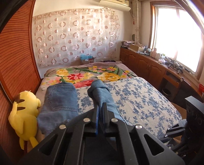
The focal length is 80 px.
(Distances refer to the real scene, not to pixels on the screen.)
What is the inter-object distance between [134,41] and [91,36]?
3.971 ft

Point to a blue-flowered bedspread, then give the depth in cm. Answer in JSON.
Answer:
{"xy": [140, 101], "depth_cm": 37.1}

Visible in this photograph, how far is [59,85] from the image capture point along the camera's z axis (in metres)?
0.340

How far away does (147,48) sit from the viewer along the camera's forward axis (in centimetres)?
159.5

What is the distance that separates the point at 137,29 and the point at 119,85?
2085 mm

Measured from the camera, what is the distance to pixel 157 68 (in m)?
1.196

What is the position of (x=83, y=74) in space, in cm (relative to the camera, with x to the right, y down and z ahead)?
(-26.1, -15.0, 114.4)

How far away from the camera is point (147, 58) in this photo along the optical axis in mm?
1371

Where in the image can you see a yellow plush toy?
[24, 114]

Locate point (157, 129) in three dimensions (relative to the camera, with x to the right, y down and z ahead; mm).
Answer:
(241, 194, 232)

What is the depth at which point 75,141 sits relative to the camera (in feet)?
0.155

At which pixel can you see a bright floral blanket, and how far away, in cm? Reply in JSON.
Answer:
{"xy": [89, 75], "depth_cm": 113.3}

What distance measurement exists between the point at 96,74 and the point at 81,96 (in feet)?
2.661

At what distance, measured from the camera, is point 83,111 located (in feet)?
1.037

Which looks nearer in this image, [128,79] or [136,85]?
[136,85]

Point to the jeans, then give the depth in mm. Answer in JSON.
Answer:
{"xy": [99, 91], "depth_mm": 138}

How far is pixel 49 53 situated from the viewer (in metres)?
1.535

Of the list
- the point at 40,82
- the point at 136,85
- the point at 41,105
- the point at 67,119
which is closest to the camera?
the point at 67,119

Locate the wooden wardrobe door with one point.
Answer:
[16, 57]

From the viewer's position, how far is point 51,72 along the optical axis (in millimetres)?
1101

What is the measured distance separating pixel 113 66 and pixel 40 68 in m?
1.893

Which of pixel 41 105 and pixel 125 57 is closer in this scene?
pixel 41 105
